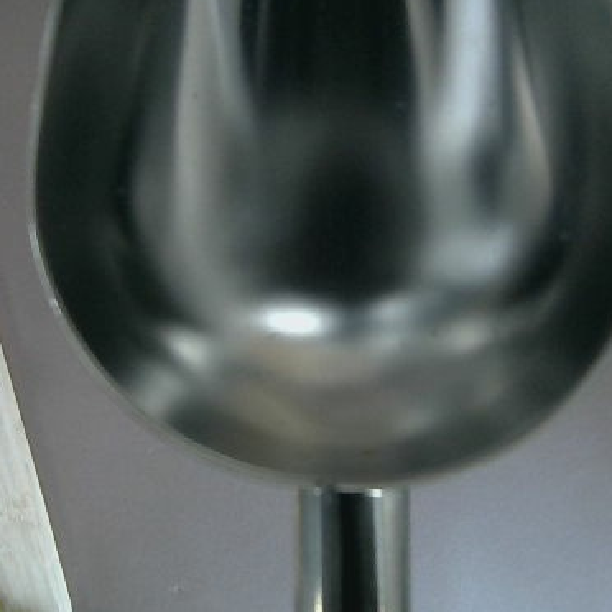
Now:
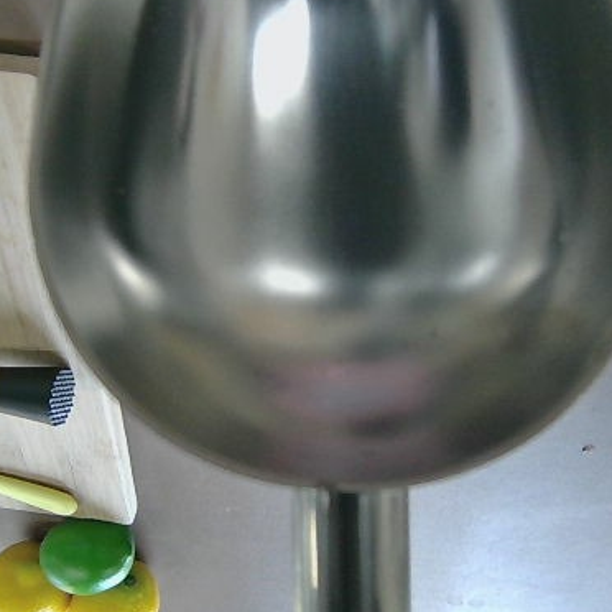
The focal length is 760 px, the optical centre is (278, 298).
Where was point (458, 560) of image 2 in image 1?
[448, 601]
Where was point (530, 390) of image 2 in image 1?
on the gripper
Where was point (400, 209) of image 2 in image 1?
moved
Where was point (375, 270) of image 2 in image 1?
moved
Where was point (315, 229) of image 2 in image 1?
moved
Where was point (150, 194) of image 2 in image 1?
moved
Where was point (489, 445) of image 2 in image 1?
on the gripper
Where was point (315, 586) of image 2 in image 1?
on the gripper
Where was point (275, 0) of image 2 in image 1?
out of view
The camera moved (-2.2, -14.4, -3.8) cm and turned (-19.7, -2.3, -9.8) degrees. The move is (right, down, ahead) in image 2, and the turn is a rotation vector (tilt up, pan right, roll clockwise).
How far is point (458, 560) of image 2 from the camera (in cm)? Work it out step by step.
Same point in image 1: (448, 601)
Lens distortion: small
Without the rotation = (448, 601) rotated by (19.7, 2.3, 9.8) degrees = (437, 352)
Shift in y = 352 - 560 = -208 px
Pixels from centre = 352 - 298 = 54 px
Depth = (focal length * move down - pixels from centre * move ahead) / shift = (760 * (-14.4) - 54 * (-3.8)) / (-208) = (-10944 - (-205.2)) / (-208) = -10738.8 / (-208) = 51.6 cm
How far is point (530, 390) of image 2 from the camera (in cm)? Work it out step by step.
Same point in image 1: it moves with the camera, so can't triangulate
Depth: about 10.4 cm
